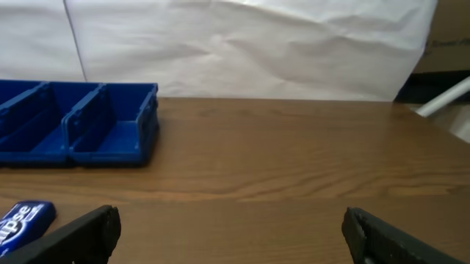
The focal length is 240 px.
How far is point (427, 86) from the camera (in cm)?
74.7
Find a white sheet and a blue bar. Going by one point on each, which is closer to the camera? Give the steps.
White sheet: at (242, 44), depth ≈ 54.1 cm
Blue bar: at (21, 219), depth ≈ 24.2 cm
Compare the depths: 24.2 < 54.1
Closer: blue bar
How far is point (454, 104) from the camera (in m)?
0.788
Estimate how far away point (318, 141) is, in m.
0.463
